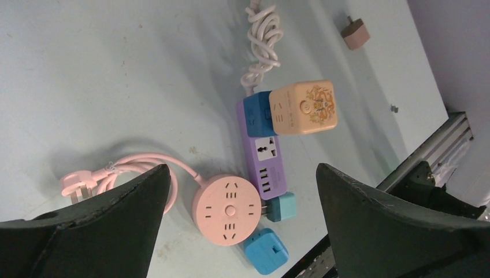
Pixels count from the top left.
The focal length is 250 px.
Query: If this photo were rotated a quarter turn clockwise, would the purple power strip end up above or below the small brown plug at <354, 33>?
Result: above
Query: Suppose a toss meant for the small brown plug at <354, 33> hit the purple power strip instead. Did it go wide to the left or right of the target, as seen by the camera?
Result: left
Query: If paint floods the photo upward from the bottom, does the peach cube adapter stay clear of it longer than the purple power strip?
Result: yes
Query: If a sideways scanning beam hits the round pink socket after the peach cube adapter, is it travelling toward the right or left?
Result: left
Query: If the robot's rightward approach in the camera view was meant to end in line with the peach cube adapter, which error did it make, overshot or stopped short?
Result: stopped short
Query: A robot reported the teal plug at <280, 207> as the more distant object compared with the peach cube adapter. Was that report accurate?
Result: yes
